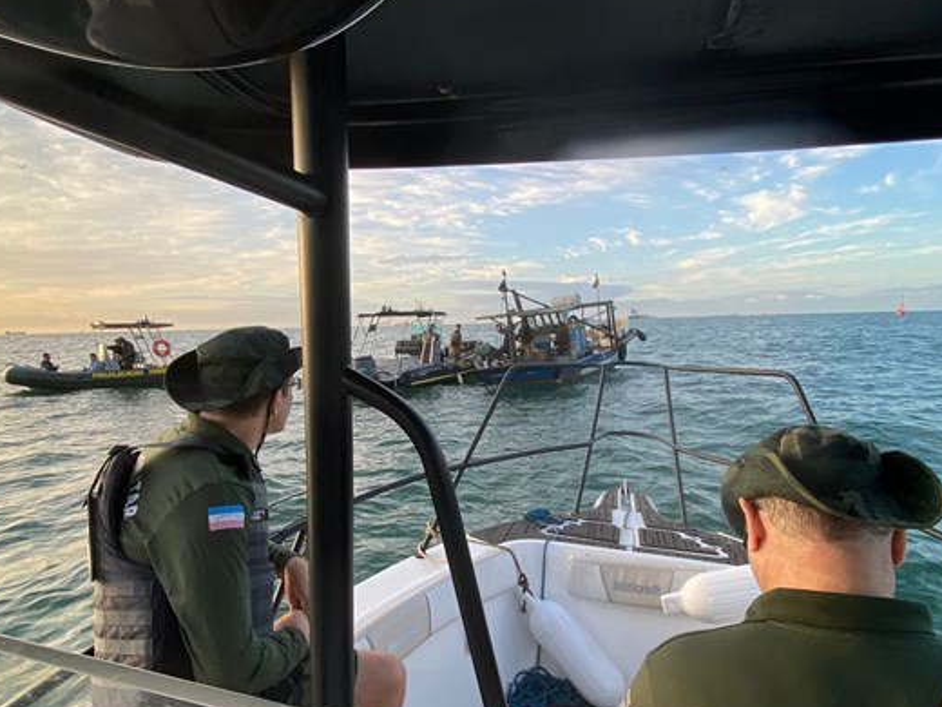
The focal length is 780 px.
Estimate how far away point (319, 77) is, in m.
0.980
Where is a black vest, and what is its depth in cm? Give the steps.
Pixel: (138, 586)
Endpoints: (129, 664), (196, 437)
Size in the image = sqrt((196 - 129)**2 + (664 - 437)**2) = 237 px
Physical size ~ 43.7 cm
Depth = focal length * physical size / size in the image = 780 * 43.7 / 237 = 143.8 cm
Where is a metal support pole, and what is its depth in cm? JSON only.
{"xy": [328, 368], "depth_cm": 105.2}
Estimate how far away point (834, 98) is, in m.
1.039
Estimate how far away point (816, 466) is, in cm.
116.4
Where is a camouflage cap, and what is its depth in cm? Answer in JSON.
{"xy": [836, 479], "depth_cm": 114.8}
